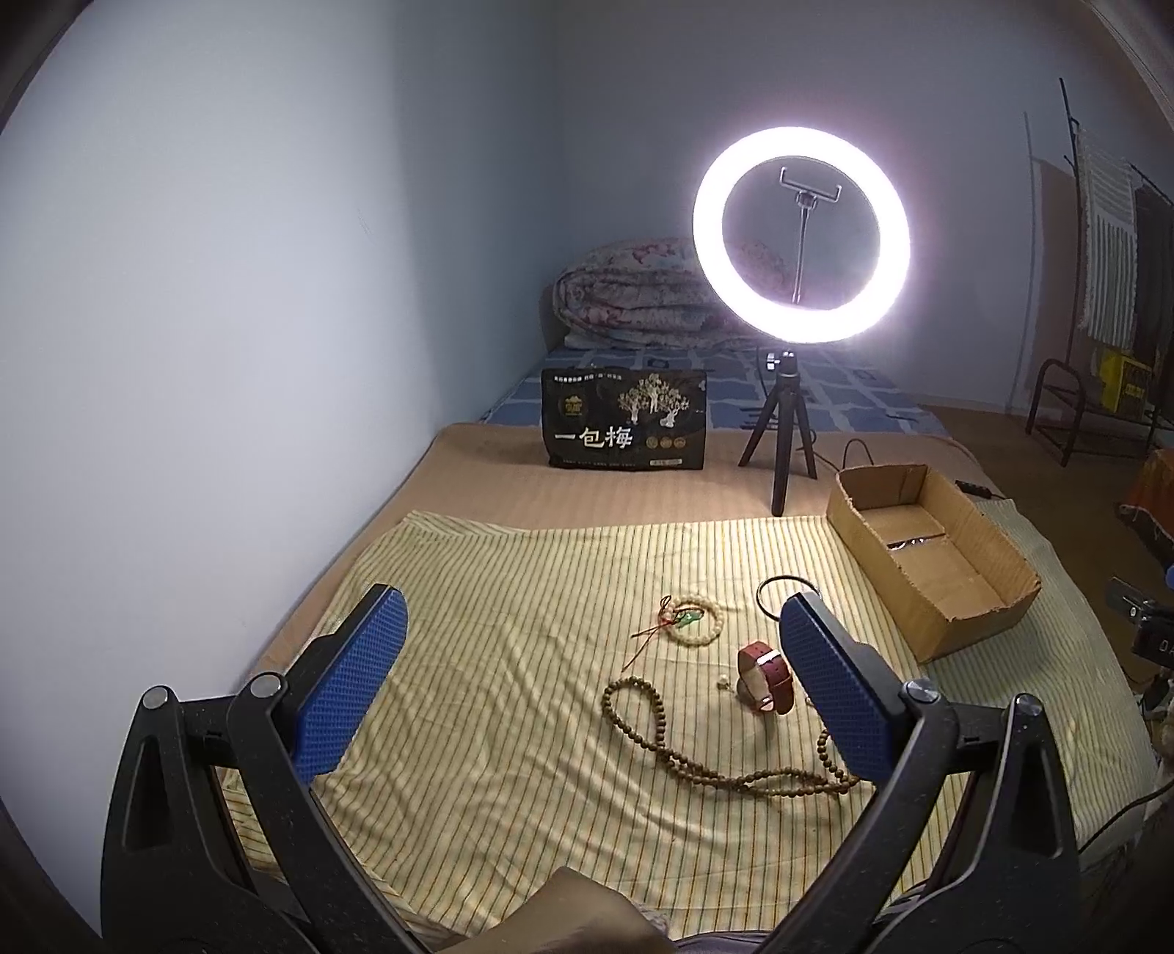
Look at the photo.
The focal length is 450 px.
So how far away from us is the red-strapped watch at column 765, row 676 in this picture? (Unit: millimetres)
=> 284 millimetres
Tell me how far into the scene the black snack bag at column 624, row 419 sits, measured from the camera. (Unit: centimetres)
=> 64.1 centimetres
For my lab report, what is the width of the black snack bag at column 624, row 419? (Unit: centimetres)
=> 14.8 centimetres
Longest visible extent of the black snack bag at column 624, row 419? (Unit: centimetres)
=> 24.0 centimetres
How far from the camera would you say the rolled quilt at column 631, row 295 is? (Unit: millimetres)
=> 1246 millimetres
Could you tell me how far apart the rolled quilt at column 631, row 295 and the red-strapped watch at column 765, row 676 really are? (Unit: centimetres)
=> 115.6 centimetres
